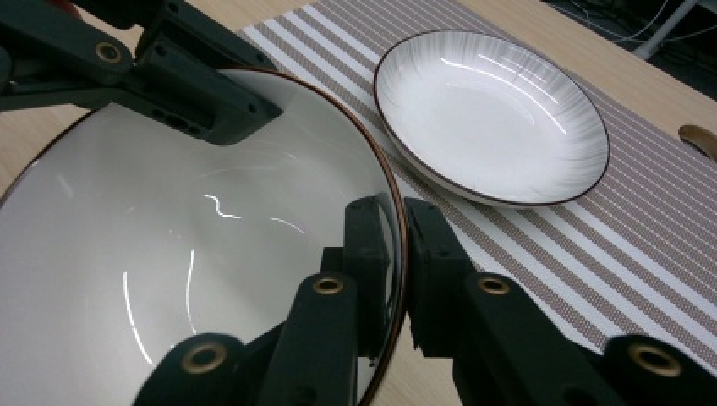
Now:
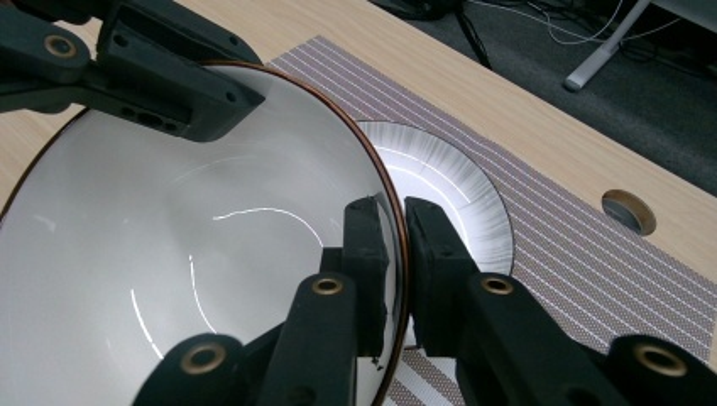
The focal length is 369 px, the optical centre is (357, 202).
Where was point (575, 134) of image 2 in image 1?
[650, 76]
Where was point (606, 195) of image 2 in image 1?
[682, 130]
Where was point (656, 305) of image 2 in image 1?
out of view
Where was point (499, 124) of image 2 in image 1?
[577, 60]
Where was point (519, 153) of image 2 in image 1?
[598, 85]
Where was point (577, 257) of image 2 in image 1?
[657, 173]
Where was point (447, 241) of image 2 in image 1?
on the gripper
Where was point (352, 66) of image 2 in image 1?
out of view
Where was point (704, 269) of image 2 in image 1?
out of view
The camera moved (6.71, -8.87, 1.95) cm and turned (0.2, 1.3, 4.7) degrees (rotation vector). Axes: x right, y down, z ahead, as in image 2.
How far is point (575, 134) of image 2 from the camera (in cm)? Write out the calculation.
Same point in image 1: (650, 76)
Lens distortion: small
Corrected for the turn = (650, 76) rotated by (-0.2, -1.3, -4.7) degrees = (625, 57)
Parallax in y = 57 - 134 = -77 px
Pixels from centre = 57 - 202 = -145 px
Depth = (focal length · move down - pixels from centre · move ahead) / parallax = (369 · (-8.87) - (-145) · 1.95) / (-77) = (-3273.03 - (-282.75)) / (-77) = -2990.28 / (-77) = 38.8 cm
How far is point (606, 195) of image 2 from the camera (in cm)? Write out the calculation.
Same point in image 1: (682, 130)
Lens distortion: small
Corrected for the turn = (682, 130) rotated by (-0.2, -1.3, -4.7) degrees = (660, 107)
Parallax in y = 107 - 195 = -88 px
Pixels from centre = 107 - 202 = -95 px
Depth = (focal length · move down - pixels from centre · move ahead) / parallax = (369 · (-8.87) - (-95) · 1.95) / (-88) = (-3273.03 - (-185.25)) / (-88) = -3087.78 / (-88) = 35.1 cm
